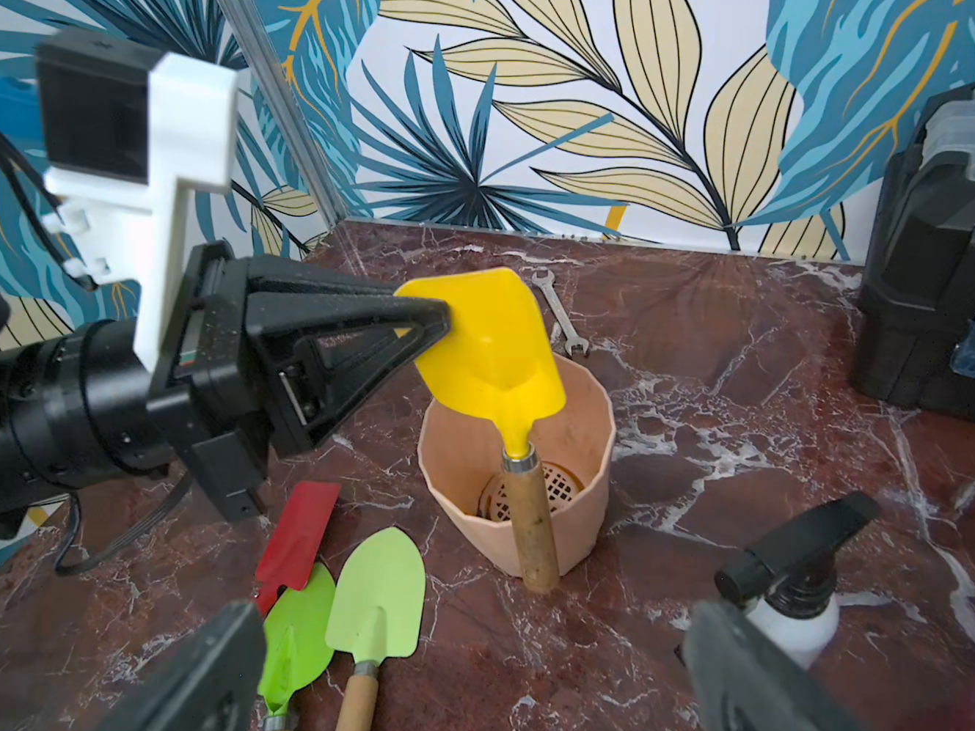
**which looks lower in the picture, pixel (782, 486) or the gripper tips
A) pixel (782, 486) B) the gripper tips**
B

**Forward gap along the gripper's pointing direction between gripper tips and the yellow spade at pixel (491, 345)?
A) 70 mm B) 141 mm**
B

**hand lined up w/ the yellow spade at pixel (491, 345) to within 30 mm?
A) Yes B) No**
A

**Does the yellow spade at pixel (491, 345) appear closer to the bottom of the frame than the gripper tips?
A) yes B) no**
B

